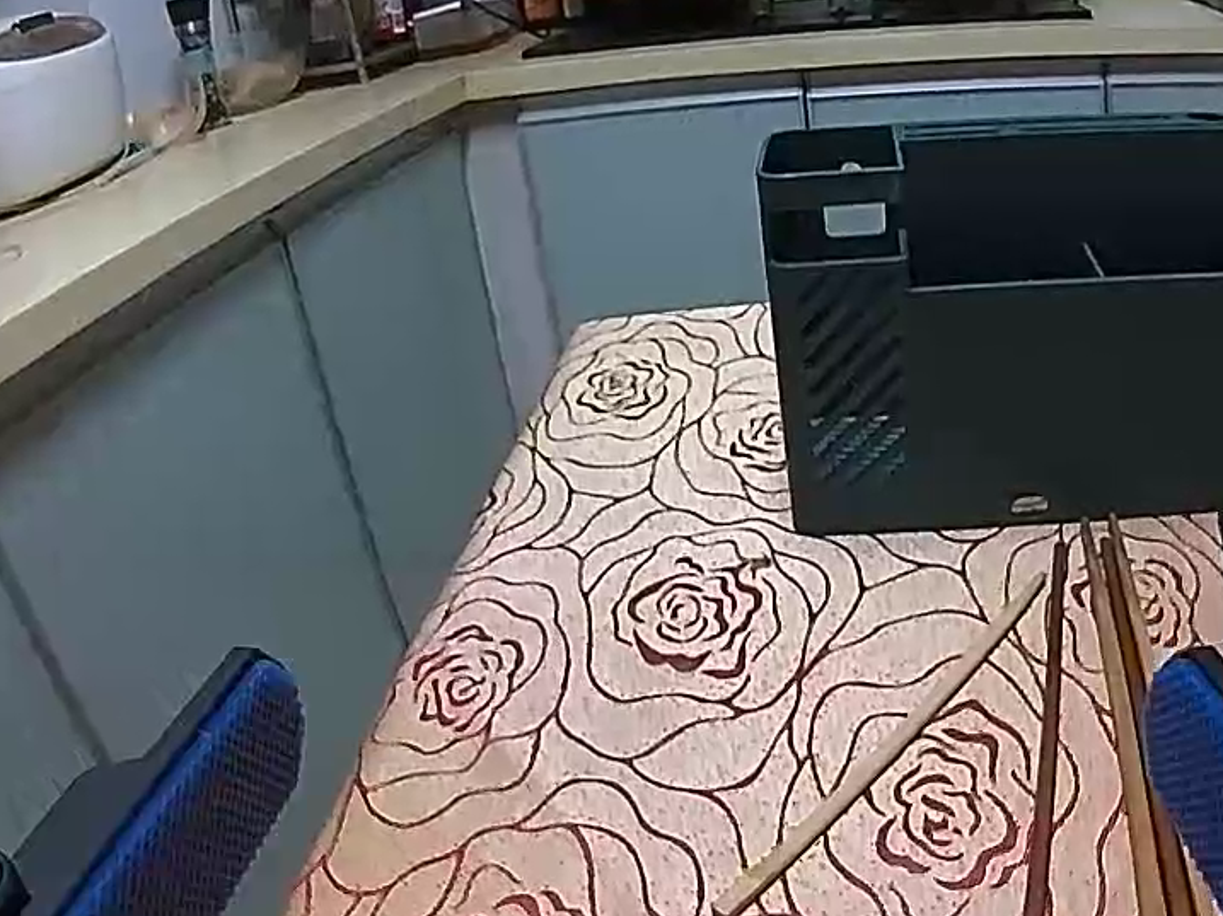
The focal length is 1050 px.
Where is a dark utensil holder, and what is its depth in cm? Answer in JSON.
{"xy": [1015, 321], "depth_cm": 40.5}
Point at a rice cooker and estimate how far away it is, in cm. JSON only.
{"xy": [11, 113], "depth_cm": 89.2}
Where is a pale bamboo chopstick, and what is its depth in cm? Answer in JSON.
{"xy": [872, 768], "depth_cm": 32.9}
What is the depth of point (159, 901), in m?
0.075
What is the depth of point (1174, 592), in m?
0.387
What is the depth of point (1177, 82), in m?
1.147
